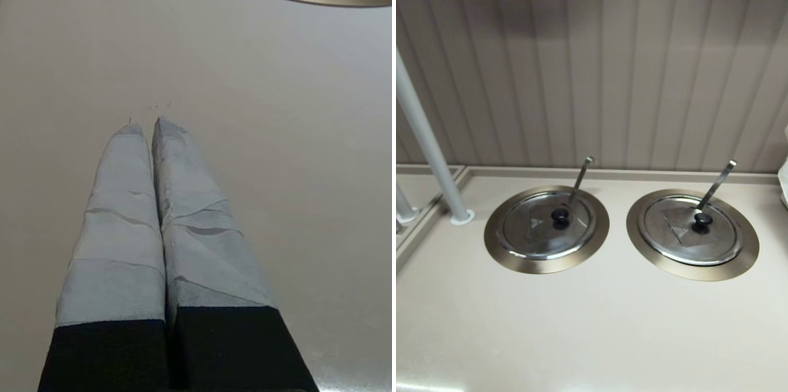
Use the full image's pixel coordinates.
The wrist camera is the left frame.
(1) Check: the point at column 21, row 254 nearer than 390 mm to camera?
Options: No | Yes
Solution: Yes
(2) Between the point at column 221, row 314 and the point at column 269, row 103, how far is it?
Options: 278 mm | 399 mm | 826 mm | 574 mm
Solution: 278 mm
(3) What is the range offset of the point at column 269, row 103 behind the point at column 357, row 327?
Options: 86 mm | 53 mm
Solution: 86 mm
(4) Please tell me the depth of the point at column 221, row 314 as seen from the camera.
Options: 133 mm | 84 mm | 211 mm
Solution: 84 mm
